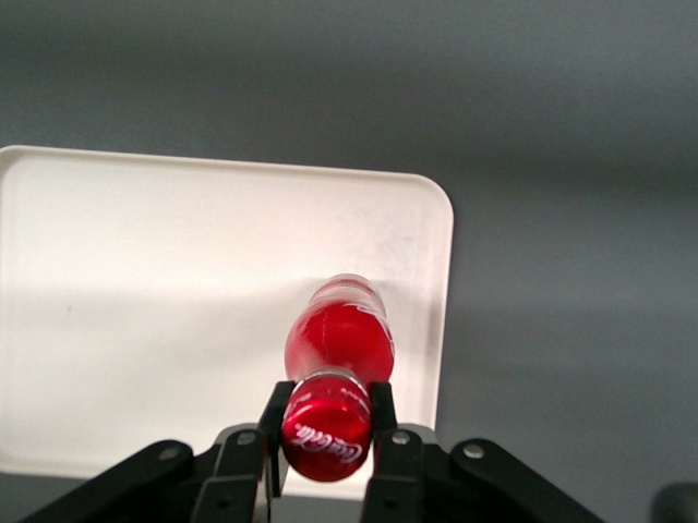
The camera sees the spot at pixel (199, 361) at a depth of 34 centimeters.
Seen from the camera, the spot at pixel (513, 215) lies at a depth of 34 centimeters.
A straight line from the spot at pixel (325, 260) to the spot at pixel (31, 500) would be 31 centimeters long.
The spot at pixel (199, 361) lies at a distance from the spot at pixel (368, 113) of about 24 centimeters.
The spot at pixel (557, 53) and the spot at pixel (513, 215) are 13 centimeters apart.
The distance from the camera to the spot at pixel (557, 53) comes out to 33 centimeters.
